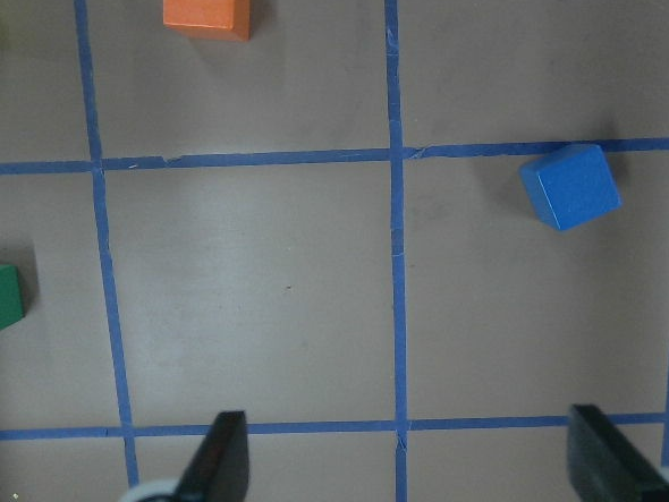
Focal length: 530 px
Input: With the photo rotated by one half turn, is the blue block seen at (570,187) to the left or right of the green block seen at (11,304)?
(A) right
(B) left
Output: (B) left
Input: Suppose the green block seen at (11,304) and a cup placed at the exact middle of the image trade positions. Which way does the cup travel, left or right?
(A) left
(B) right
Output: (A) left
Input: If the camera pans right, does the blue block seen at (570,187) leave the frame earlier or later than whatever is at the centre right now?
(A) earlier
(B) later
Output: (B) later
